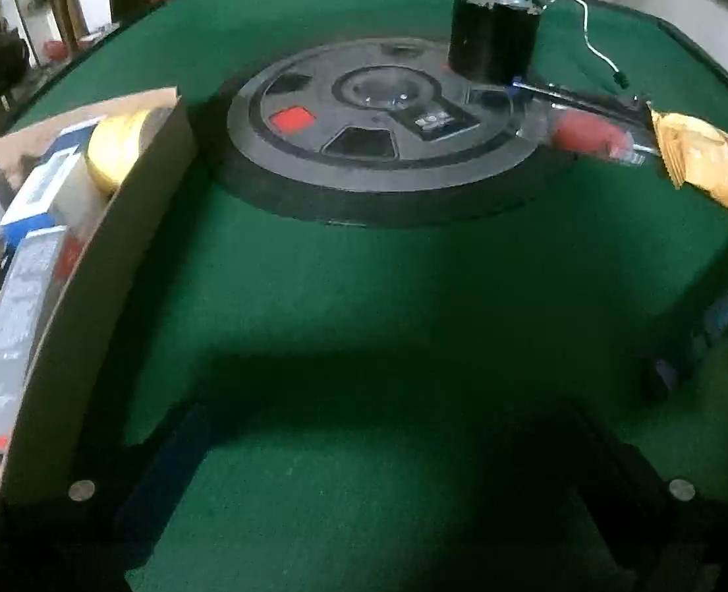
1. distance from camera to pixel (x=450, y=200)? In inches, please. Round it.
6 inches
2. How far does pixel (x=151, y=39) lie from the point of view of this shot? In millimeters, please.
337 millimeters
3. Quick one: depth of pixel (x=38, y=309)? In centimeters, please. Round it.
10 centimeters
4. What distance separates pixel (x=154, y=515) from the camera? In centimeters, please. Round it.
7 centimeters
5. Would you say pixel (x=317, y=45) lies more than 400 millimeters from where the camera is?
no
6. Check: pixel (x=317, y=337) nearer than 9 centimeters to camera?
no
